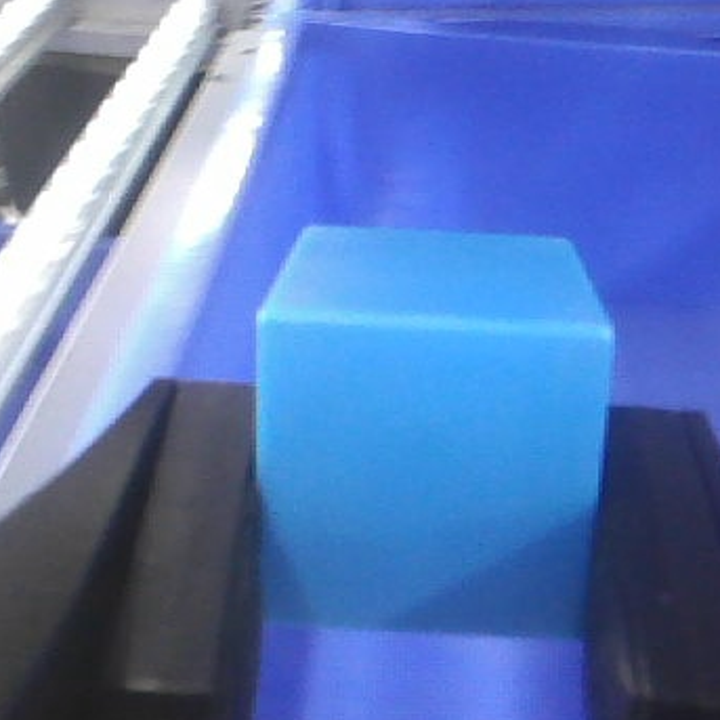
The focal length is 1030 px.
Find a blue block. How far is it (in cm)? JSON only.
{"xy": [435, 372], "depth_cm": 9.9}
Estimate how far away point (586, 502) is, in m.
0.103
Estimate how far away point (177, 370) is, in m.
0.315
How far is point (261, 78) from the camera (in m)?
0.497
